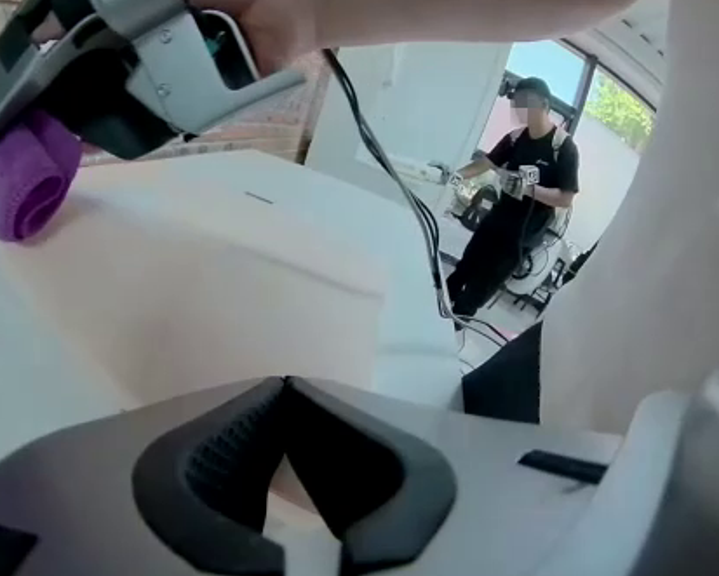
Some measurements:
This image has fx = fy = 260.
Question: So how far away from us is the spot at (127, 33) in this picture?
Options: 32 mm | 46 mm | 23 mm
Answer: 46 mm

Question: Tell me the distance from the viewpoint to the spot at (338, 21).
Options: 26 mm | 48 mm | 89 mm | 166 mm
Answer: 89 mm

Question: Which is the closer of the two, the spot at (72, 147) or the spot at (369, 94)?
Options: the spot at (72, 147) | the spot at (369, 94)
Answer: the spot at (72, 147)

